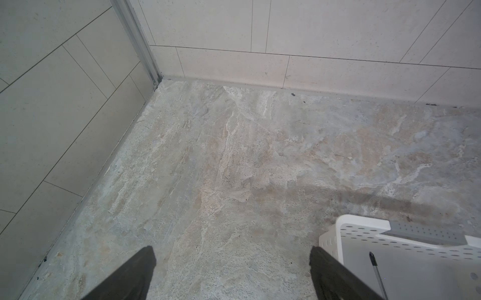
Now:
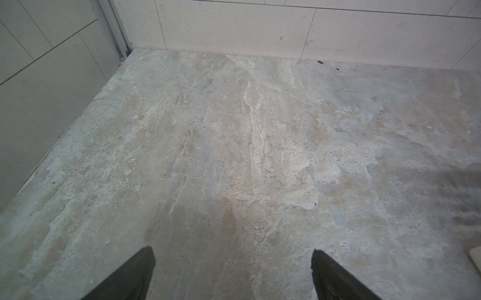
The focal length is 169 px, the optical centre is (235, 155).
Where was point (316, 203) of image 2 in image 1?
[246, 199]
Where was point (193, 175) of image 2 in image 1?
[184, 175]
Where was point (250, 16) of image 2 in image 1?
[240, 59]
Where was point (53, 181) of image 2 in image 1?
[118, 171]
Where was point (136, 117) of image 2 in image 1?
[159, 135]
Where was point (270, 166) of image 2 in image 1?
[228, 175]
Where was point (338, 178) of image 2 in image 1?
[266, 186]
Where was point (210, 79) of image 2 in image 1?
[208, 109]
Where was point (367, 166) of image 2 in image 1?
[288, 181]
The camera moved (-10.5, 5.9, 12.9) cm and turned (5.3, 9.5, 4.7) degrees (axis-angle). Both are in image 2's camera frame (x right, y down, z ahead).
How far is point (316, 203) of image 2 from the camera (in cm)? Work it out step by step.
In image 1: (246, 199)
Lens distortion: small
With the camera's turn undone = (246, 199) rotated by (-5.3, -9.5, -4.7) degrees = (222, 216)
Parallax in x = 222 − 316 = -94 px
Pixels from centre = 222 − 235 = -13 px
Depth = (focal length × move right − pixels from centre × move ahead) ÷ parallax = (169 × (-10.5) − (-13) × 12.9) ÷ (-94) = (-1774.5 − (-167.7)) ÷ (-94) = -1606.8 ÷ (-94) = 17.1 cm
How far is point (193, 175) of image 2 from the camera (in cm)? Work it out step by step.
In image 1: (184, 175)
Lens distortion: small
With the camera's turn undone = (184, 175) rotated by (-5.3, -9.5, -4.7) degrees = (153, 199)
Parallax in x = 153 − 193 = -40 px
Pixels from centre = 153 − 235 = -82 px
Depth = (focal length × move right − pixels from centre × move ahead) ÷ parallax = (169 × (-10.5) − (-82) × 12.9) ÷ (-40) = (-1774.5 − (-1057.8)) ÷ (-40) = -716.7 ÷ (-40) = 17.9 cm
